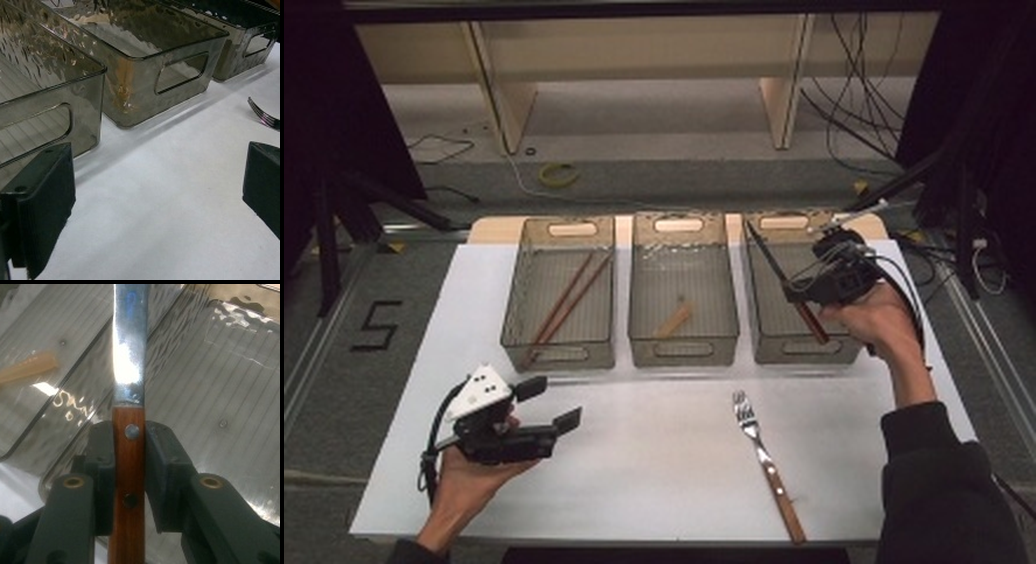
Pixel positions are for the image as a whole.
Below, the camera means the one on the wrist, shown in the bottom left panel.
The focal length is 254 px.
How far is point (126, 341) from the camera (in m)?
0.09
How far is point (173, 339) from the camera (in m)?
0.23
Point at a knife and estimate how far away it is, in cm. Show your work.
Location: (128, 383)
Endpoints: (112, 423), (145, 424)
Apparent size = √((145 − 112)² + (424 − 423)²) = 33 px
Real size ≈ 1.1 cm
Depth = focal length × real size / apparent size = 254 × 1.1 / 33 = 8.5 cm
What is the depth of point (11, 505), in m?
0.23
